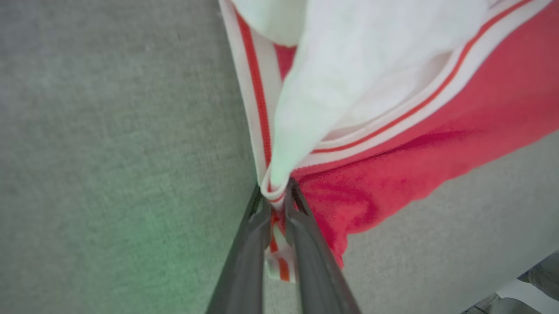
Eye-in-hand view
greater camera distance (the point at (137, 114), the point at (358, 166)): the point at (358, 166)
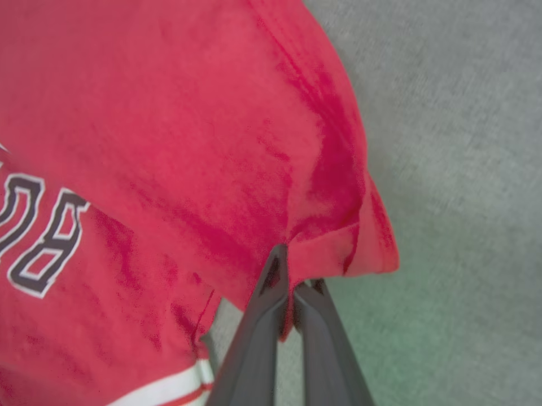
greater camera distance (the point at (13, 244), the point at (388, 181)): the point at (13, 244)
